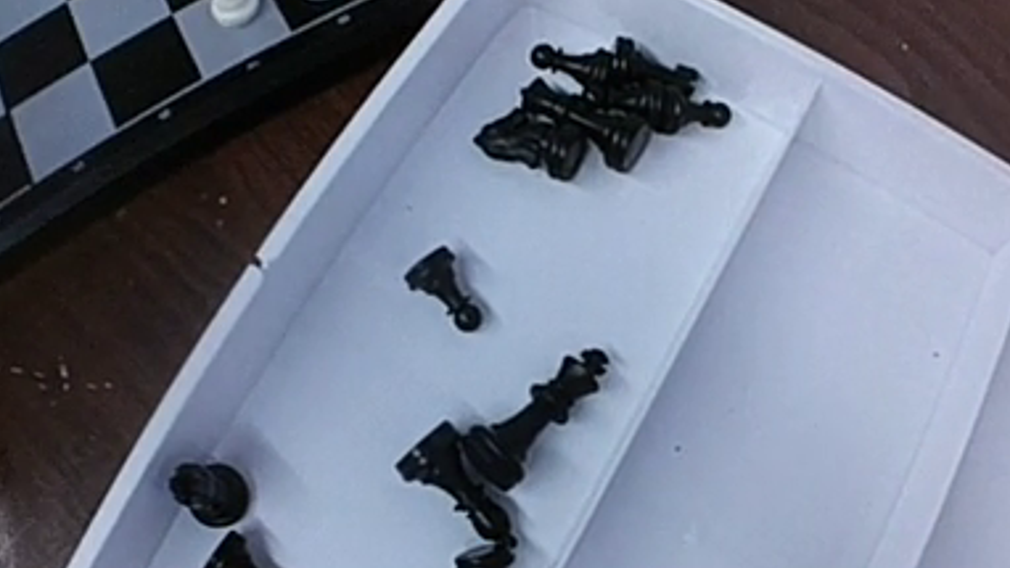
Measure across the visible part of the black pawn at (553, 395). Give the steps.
Physical size ≈ 4.8 cm
Edge pixels: (476, 473), (599, 350)
Apparent size = sqrt((599 - 476)^2 + (473 - 350)^2) = 174 px
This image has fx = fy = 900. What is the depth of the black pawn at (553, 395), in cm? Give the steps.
Distance from the camera = focal length * physical size / apparent size = 900 * 4.8 / 174 = 24.8 cm
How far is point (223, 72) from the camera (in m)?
0.25
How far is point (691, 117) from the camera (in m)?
0.27
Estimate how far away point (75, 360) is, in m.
0.24
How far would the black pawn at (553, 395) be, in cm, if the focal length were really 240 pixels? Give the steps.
Distance from the camera = focal length * physical size / apparent size = 240 * 4.8 / 174 = 6.6 cm
